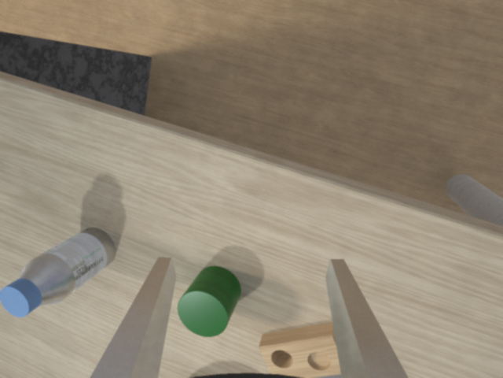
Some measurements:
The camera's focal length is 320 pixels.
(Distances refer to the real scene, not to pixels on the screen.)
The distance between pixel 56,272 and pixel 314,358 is 258 mm.
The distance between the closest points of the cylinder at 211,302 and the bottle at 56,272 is 98 mm.
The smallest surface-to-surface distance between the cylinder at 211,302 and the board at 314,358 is 44 mm.
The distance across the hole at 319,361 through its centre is 22 mm.
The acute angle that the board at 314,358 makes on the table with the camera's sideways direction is 23 deg.
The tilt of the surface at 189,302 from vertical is 90 deg.
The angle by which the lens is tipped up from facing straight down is 22 deg.
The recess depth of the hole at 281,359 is 14 mm.
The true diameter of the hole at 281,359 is 22 mm.
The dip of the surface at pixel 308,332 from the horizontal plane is 90 deg.
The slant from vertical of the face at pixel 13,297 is 90 deg.
